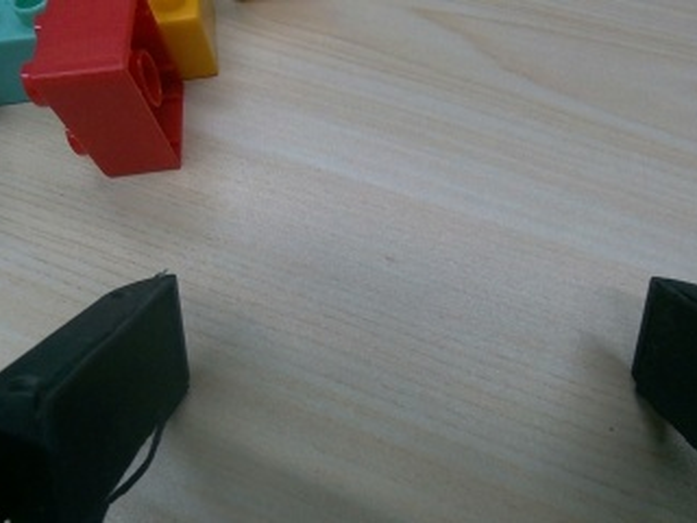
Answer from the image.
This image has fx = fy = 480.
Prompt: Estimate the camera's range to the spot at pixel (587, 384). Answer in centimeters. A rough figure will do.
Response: It's roughly 9 centimeters from the lens.

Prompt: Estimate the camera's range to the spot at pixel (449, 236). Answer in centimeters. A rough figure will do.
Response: It's roughly 11 centimeters from the lens.

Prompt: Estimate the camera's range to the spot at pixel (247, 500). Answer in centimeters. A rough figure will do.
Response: It's roughly 9 centimeters from the lens.

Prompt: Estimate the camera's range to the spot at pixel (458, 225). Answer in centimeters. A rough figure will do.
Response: It's roughly 11 centimeters from the lens.

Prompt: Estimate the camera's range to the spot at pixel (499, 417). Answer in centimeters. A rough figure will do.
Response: It's roughly 9 centimeters from the lens.

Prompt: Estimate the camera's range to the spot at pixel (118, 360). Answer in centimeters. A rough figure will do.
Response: It's roughly 7 centimeters from the lens.

